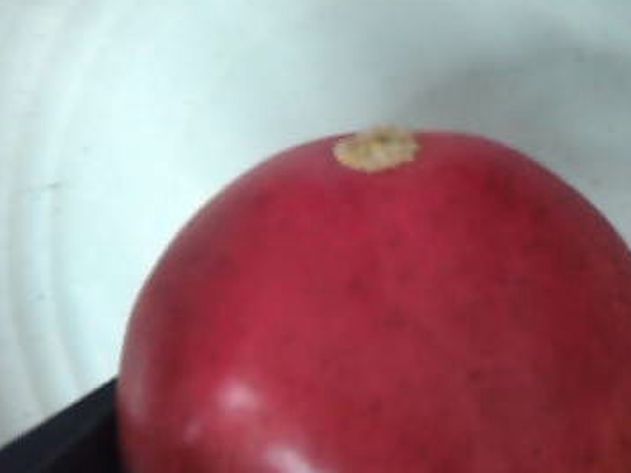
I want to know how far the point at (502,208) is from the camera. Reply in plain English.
The point at (502,208) has a depth from the camera of 91 millimetres.

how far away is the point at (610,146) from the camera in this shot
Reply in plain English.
In camera coordinates, the point at (610,146) has a depth of 146 millimetres.

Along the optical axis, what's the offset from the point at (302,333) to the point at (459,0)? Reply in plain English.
From the viewpoint, the point at (459,0) is farther than the point at (302,333) by approximately 65 millimetres.

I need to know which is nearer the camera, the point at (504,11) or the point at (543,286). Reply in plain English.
Looking at the point at (504,11) and the point at (543,286), the camera sits closer to the point at (543,286).

